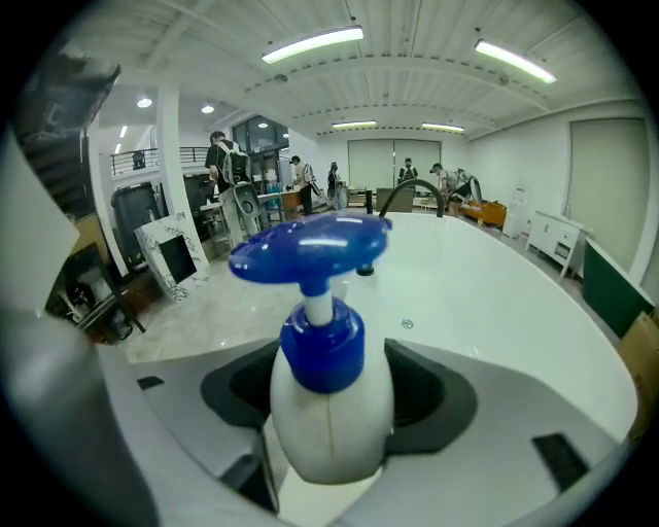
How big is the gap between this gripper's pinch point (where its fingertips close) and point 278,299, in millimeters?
1202

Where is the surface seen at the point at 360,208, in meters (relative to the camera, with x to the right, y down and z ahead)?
(1.036, -1.956, 5.296)

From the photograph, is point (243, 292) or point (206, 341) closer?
point (206, 341)

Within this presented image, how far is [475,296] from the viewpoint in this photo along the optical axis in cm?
68.5

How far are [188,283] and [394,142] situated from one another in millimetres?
6954

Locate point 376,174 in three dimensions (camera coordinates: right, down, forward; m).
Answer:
(1.762, -3.519, 5.528)

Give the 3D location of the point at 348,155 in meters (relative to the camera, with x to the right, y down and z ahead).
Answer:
(0.654, -4.192, 5.330)

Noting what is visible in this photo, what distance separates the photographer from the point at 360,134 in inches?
186.36

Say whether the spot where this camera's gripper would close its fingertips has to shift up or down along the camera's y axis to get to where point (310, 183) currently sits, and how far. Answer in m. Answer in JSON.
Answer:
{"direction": "up", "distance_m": 2.057}

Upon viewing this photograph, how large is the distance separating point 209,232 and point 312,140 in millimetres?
5459

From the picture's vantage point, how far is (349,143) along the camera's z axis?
5136 millimetres

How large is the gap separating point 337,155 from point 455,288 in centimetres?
627.7

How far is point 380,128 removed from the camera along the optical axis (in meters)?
4.420

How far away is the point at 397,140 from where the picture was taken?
4.614m

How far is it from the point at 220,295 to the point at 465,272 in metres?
1.934

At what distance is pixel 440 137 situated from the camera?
3.921 meters

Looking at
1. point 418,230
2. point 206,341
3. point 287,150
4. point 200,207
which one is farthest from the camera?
point 287,150

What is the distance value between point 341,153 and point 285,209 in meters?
3.488

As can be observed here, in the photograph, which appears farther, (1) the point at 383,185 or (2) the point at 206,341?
(1) the point at 383,185

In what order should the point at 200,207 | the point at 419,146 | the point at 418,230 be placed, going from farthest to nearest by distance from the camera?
the point at 419,146 → the point at 200,207 → the point at 418,230

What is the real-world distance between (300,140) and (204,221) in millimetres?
5608

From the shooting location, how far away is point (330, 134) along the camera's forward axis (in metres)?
4.981

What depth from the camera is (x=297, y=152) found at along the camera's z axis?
5665 millimetres

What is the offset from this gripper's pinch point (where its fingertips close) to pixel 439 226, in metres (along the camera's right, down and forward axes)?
(0.829, -0.332, 0.929)

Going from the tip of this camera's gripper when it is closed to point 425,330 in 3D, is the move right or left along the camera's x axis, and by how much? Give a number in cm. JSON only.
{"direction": "right", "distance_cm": 52.4}

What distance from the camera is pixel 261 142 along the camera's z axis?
607.8cm

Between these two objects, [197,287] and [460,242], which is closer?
[460,242]
